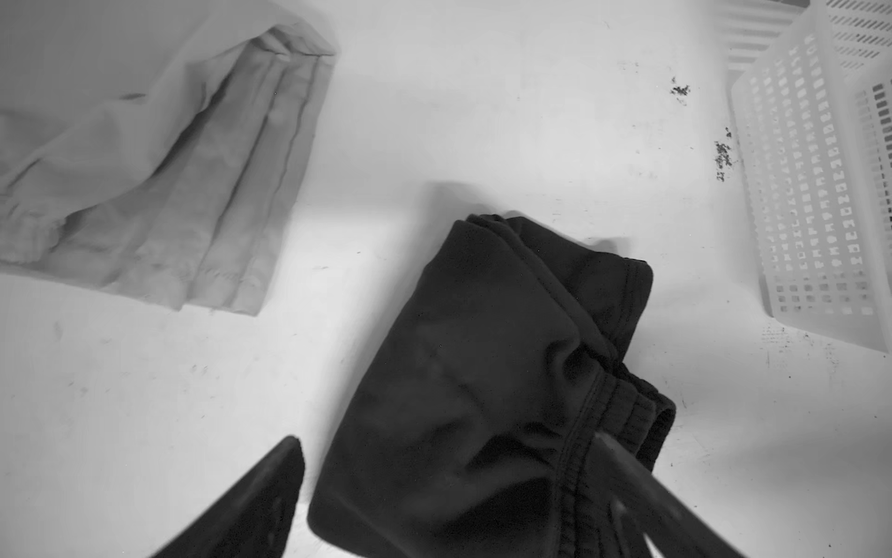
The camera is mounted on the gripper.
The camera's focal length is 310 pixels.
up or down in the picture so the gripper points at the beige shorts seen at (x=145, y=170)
up
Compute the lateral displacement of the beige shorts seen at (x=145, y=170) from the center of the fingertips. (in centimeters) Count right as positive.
-20.8
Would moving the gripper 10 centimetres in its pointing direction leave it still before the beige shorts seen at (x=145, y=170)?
yes
